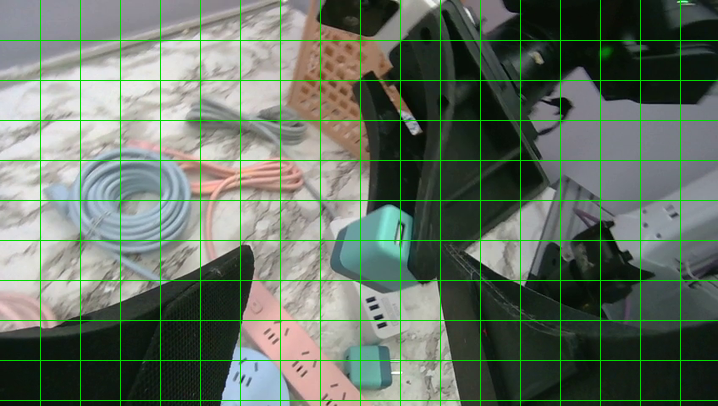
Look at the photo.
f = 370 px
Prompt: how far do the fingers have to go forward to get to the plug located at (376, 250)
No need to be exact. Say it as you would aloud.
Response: Nine millimetres

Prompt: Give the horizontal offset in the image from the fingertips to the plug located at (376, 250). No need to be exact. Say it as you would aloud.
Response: Fourteen millimetres to the right

